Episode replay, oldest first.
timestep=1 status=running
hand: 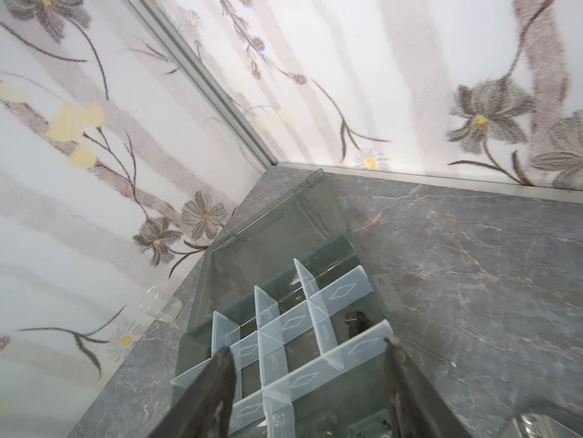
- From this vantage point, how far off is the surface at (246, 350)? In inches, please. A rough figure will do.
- I'd estimate 14 inches.
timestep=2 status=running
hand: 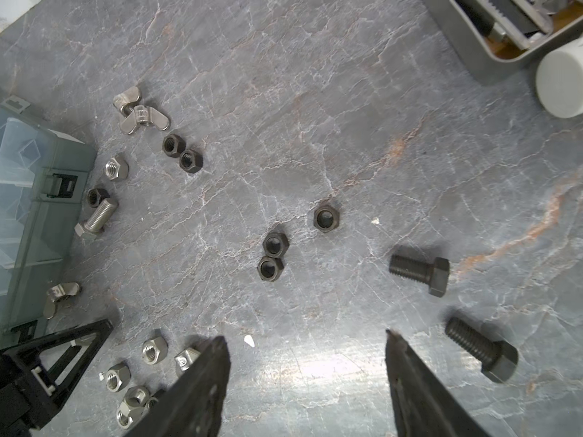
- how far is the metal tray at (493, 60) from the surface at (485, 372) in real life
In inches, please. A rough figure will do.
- Roughly 8 inches in a straight line.
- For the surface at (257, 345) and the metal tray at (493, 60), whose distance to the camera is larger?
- The surface at (257, 345).
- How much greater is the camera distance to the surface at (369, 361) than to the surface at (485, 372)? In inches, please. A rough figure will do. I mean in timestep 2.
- Approximately 2 inches.
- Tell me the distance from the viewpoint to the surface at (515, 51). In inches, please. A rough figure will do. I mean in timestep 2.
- That's 6 inches.
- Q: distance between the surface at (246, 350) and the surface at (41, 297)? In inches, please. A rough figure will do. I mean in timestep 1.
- Roughly 16 inches in a straight line.
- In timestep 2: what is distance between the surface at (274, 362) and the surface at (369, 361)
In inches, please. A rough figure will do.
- I'd say 4 inches.
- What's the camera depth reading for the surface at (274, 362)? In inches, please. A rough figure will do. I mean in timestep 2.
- 9 inches, roughly.
